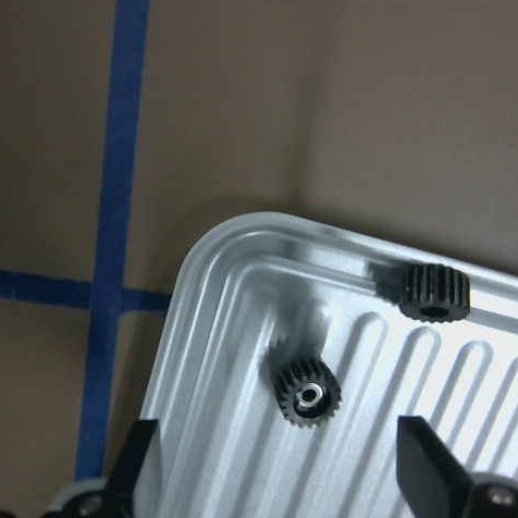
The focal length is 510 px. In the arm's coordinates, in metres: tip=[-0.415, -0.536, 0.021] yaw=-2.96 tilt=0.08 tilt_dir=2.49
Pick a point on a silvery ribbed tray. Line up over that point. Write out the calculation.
Silvery ribbed tray: pixel (498, 356)
Where the gripper would land: (269, 406)
Error right in the image ≈ 0.084 m
Error up in the image ≈ 0.016 m
Image right, in the arm's axes = (cos(yaw), sin(yaw)) = (cos(-2.96), sin(-2.96)) = (-0.984, -0.181)
Image up, in the arm's axes = (-sin(yaw), cos(yaw)) = (0.181, -0.984)
Move = error right × image right + error up × image up = 0.084 × (-0.984, -0.181) + 0.016 × (0.181, -0.984) = (-0.080, -0.031) m
Goal = tip + move = (-0.415, -0.536) + (-0.080, -0.031) = (-0.495, -0.567) m
Length of the move = √((-0.080)² + (-0.031)²) = 0.086 m
Already lined up (within 0.02 m)? 0.086 ≥ 0.02, so no
